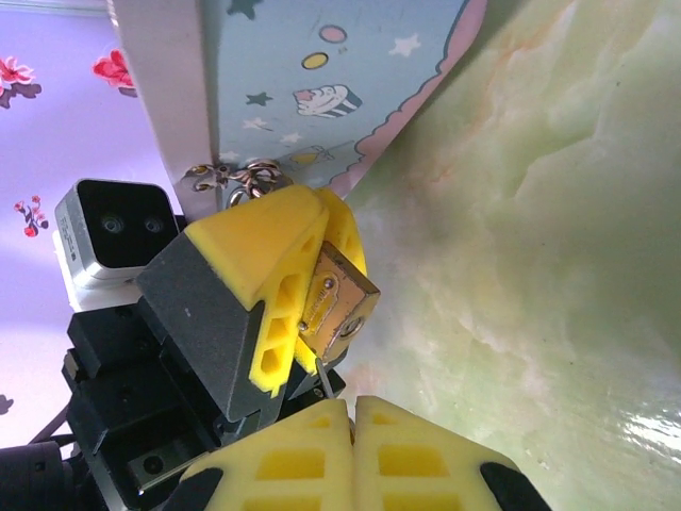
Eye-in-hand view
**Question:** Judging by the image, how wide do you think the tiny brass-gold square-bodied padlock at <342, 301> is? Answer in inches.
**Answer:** roughly 0.8 in

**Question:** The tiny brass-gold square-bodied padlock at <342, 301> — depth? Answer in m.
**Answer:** 0.124 m.

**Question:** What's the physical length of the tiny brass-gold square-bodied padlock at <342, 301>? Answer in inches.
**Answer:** I'd put the tiny brass-gold square-bodied padlock at <342, 301> at 1.1 in.

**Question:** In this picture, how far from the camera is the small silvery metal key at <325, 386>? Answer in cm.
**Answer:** Around 15.4 cm.

